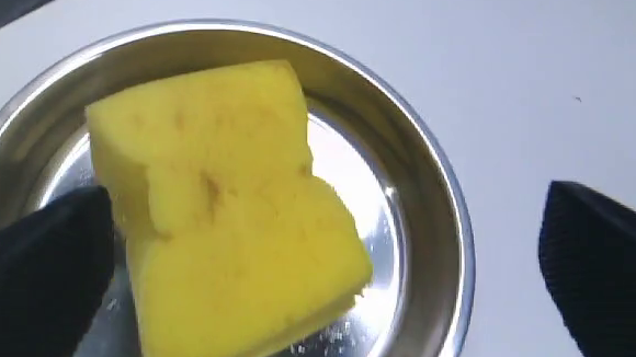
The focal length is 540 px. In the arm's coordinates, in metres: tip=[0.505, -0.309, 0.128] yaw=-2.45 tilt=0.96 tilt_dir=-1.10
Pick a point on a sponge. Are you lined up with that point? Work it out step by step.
Sponge: pixel (228, 211)
Spot straight below the gripper: (246, 326)
Error right in the picture ≈ -0.011 m
Error up in the picture ≈ 0.044 m
Picture right, in the arm's axes = (cos(yaw), sin(yaw)) = (cos(-2.45), sin(-2.45)) = (-0.770, -0.638)
Picture up, in the arm's axes = (-sin(yaw), cos(yaw)) = (0.638, -0.770)
Move = error right · picture right + error up · picture up = -0.011 · (-0.770, -0.638) + 0.044 · (0.638, -0.770) = (0.037, -0.027) m
Goal = tip + move = (0.505, -0.309) + (0.037, -0.027) = (0.542, -0.336) m
Length of the move = √(0.037² + (-0.027)²) = 0.046 m
Lined up (within 0.02 m)? 0.046 ≥ 0.02, so no
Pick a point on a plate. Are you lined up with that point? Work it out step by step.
Plate: pixel (435, 179)
Spot straight below the gripper: (246, 326)
Error right in the picture ≈ 0.101 m
Error up in the picture ≈ 0.084 m
Picture right, in the arm's axes = (cos(yaw), sin(yaw)) = (cos(-2.45), sin(-2.45)) = (-0.770, -0.638)
Picture up, in the arm's axes = (-sin(yaw), cos(yaw)) = (0.638, -0.770)
Move = error right · picture right + error up · picture up = 0.101 · (-0.770, -0.638) + 0.084 · (0.638, -0.770) = (-0.024, -0.129) m
Goal = tip + move = (0.505, -0.309) + (-0.024, -0.129) = (0.481, -0.438) m
Length of the move = √((-0.024)² + (-0.129)²) = 0.131 m
Lined up (within 0.02 m)? 0.131 ≥ 0.02, so no
